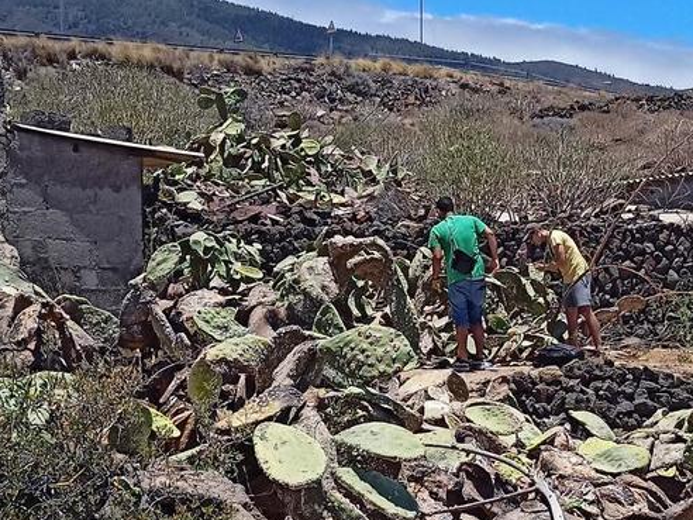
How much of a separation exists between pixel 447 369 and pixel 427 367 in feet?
0.78

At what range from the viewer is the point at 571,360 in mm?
11174

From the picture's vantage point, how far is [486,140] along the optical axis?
61.8ft

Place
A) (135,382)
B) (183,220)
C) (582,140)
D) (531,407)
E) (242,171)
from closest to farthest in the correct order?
(135,382), (531,407), (183,220), (242,171), (582,140)

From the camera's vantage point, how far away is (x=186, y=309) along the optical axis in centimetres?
858

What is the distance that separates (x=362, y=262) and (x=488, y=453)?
3.72 meters

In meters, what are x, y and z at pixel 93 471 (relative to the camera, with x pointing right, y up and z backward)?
(-0.93, -0.78, -4.69)

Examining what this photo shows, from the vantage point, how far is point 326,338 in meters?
6.46

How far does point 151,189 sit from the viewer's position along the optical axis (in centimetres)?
1567

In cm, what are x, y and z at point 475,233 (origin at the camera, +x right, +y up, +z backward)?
(110, 23, -1061)

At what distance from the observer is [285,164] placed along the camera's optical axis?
695 inches

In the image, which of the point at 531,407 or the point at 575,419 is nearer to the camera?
the point at 575,419

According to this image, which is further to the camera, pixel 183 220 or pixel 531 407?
pixel 183 220

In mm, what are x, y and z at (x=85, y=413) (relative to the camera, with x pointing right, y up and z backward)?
(-999, -589, -4864)

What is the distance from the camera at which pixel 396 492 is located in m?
5.24

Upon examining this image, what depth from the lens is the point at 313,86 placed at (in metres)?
41.7

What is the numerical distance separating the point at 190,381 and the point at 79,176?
6.03 meters

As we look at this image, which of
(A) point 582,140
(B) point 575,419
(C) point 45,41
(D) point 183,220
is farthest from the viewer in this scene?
(C) point 45,41

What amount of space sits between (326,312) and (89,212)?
3865 mm

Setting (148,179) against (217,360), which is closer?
(217,360)

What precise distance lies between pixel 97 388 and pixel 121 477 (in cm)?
39

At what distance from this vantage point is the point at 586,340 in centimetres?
1282

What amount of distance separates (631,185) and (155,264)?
8941 millimetres
